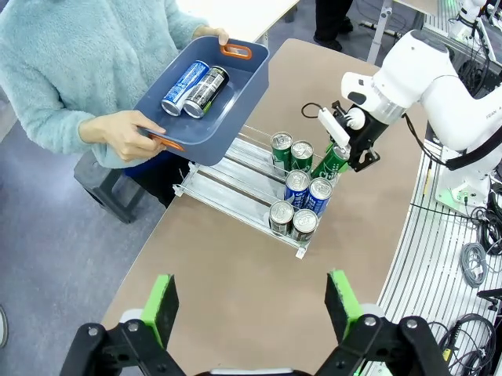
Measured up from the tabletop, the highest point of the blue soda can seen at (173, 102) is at 28.1 centimetres.
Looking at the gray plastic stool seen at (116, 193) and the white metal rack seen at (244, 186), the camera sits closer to the white metal rack.
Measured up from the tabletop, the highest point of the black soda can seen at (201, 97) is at 26.9 centimetres.
